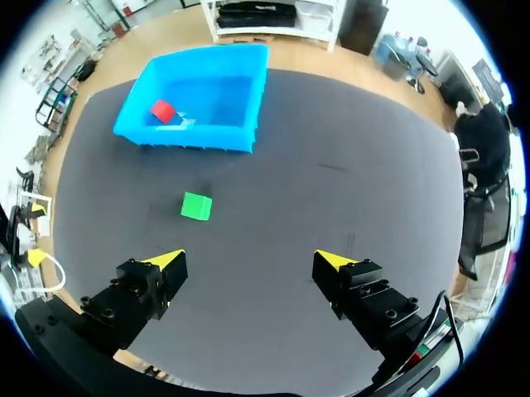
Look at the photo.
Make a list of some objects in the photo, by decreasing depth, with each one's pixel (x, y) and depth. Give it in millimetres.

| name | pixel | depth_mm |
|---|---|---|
| blue plastic bin | [218, 91] | 270 |
| red cube | [161, 109] | 240 |
| green cube | [196, 207] | 211 |

